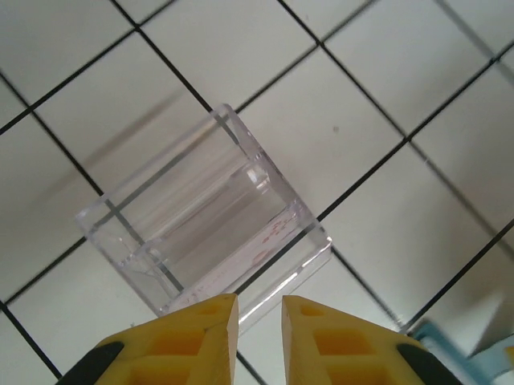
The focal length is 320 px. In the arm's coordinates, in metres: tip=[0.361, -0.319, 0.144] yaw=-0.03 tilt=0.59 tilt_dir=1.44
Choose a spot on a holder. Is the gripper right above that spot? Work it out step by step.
Holder: at (442, 338)
Going straight down, the gripper lands at: (246, 266)
Gap right in the picture ≈ 0.140 m
Gap up in the picture ≈ -0.052 m
Picture right, in the arm's axes = (cos(yaw), sin(yaw)) = (cos(-0.03), sin(-0.03)) = (1.000, -0.030)
Picture up, in the arm's axes = (-sin(yaw), cos(yaw)) = (0.030, 1.000)
Move = gap right * picture right + gap up * picture up = 0.140 * (1.000, -0.030) + (-0.052) * (0.030, 1.000) = (0.138, -0.056) m
Goal = tip + move = (0.361, -0.319) + (0.138, -0.056) = (0.499, -0.375) m
Length of the move = sqrt(0.138^2 + (-0.056)^2) = 0.149 m
Lined up (within 0.02 m)? 0.149 >= 0.02, so no
